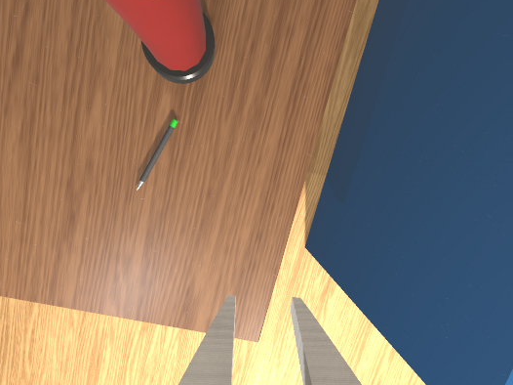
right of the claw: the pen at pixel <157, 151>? nope
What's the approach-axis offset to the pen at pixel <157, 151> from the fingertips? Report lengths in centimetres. 25.0 cm
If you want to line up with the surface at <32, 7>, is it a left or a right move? left
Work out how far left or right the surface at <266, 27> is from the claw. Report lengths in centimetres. right: 1.6 cm
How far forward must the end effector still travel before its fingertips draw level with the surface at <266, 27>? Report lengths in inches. 12.3 in
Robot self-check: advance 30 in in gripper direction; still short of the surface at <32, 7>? nope
